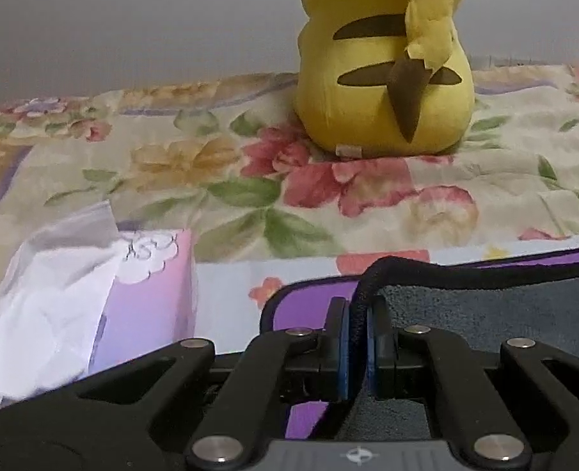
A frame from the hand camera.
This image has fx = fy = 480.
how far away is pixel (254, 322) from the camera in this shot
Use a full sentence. Measured from the camera, pixel (254, 322) is 0.326 m away.
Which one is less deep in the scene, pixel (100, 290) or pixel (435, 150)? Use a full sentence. Of pixel (100, 290) and pixel (435, 150), the camera is closer to pixel (100, 290).
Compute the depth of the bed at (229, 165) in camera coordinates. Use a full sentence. The bed at (229, 165) has a depth from the camera of 0.576 m.
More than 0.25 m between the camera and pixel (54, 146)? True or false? true
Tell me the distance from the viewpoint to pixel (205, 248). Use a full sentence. The z-distance from the camera to pixel (205, 248) is 0.439 m.
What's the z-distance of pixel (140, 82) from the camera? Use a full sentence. Pixel (140, 82) sits 1.491 m from the camera.
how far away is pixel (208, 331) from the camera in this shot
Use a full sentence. From the lens, pixel (208, 331) is about 0.320 m away.
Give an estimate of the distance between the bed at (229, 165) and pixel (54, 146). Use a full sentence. As the crow flies, the bed at (229, 165) to pixel (54, 146) is 0.262 m.
